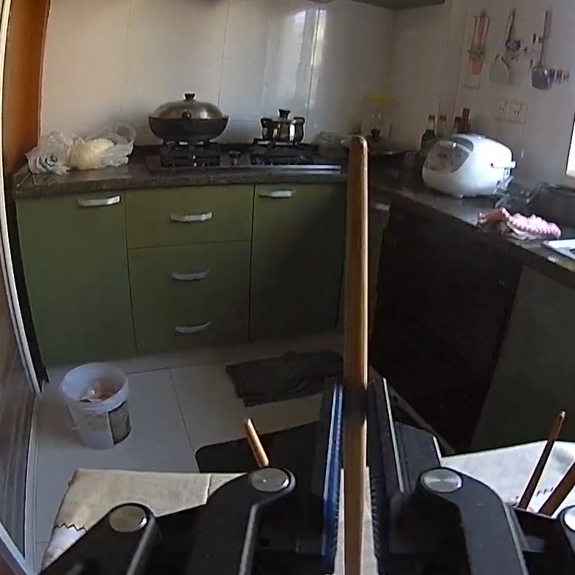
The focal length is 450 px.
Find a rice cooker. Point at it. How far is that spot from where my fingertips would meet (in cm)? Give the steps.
Where the fingertips would meet: pixel (350, 400), depth ≈ 13.1 cm
Rice cooker: pixel (463, 165), depth ≈ 143.3 cm
Ahead = object depth - fingertip depth = 143.3 - 13.1 = 130.2 cm
Right of the fingertips ≈ 37.1 cm
Down from the fingertips ≈ -42.5 cm
Distance = sqrt(ahead^2 + right^2 + down^2) = sqrt(130.2^2 + 37.1^2 + (-42.5)^2) = 141.9 cm
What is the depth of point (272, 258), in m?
1.73
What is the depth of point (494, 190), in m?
1.51
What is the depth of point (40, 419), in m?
1.28
